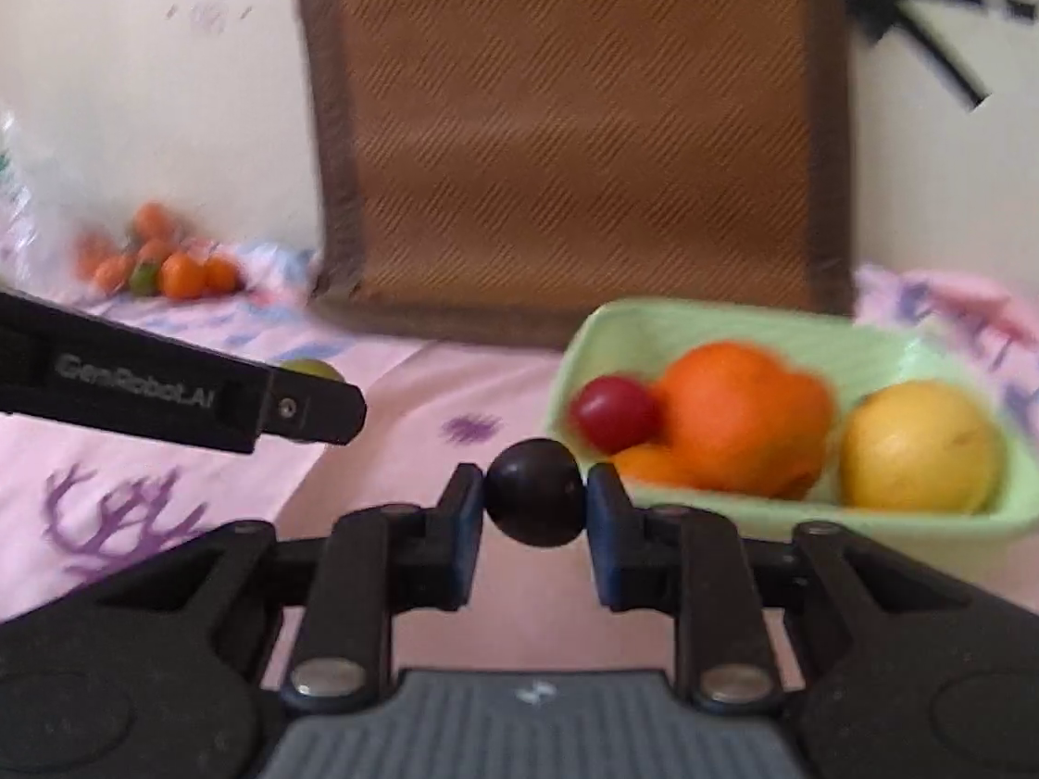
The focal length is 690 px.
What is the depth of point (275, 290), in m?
0.493
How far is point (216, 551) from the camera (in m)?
0.081
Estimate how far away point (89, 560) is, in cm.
20.2
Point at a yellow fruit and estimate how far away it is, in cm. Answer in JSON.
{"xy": [919, 446], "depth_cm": 20.0}
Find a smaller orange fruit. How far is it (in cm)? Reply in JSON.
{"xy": [647, 461], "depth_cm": 21.2}
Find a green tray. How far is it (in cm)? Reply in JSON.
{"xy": [1029, 500], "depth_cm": 17.4}
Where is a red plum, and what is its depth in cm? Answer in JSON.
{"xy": [613, 412], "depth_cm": 22.6}
